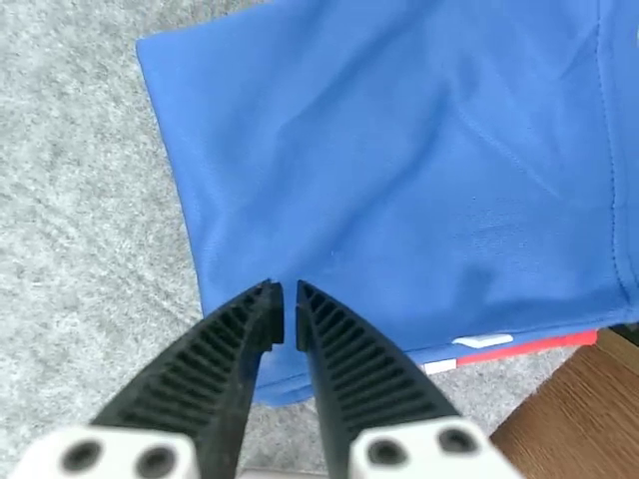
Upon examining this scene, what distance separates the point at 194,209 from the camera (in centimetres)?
18.2

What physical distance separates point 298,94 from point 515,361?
0.17 metres

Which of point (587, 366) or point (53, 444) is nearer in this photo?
point (53, 444)

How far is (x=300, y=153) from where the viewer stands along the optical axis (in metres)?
0.17

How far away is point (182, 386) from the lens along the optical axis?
91 mm

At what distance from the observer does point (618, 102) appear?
167mm

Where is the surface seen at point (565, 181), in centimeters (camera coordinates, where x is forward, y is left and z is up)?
(17.4, -9.6, 2.0)

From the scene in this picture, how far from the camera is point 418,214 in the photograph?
0.587ft

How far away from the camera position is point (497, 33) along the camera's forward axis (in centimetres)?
16.0

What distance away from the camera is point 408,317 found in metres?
0.18

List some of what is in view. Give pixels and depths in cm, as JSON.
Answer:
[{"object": "folded blue shirt", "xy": [399, 170], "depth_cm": 17.5}]

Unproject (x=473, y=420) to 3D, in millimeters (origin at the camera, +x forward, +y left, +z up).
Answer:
(236, -83, -97)

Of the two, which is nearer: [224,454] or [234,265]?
[224,454]

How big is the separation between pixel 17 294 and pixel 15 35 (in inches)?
4.71

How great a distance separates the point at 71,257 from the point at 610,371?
33.5 cm

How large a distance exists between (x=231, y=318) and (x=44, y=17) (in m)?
0.17

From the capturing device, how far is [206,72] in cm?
17.1

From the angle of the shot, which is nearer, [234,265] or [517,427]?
[234,265]
